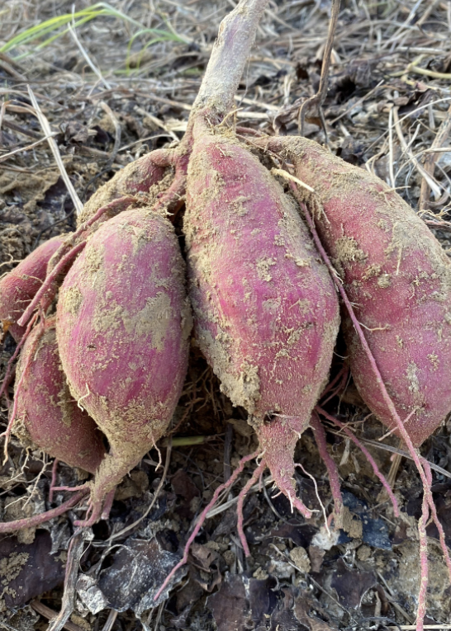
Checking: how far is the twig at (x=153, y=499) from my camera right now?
Estimated at 29.8cm.
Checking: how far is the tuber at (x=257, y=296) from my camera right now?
Estimated at 25.1cm.
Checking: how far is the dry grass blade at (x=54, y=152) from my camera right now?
Estimated at 37.8cm.
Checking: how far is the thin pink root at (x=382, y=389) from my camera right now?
Estimated at 25.7cm.
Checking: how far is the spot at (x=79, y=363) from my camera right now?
Estimated at 25.6cm.
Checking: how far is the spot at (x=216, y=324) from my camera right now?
Estimated at 26.3cm.
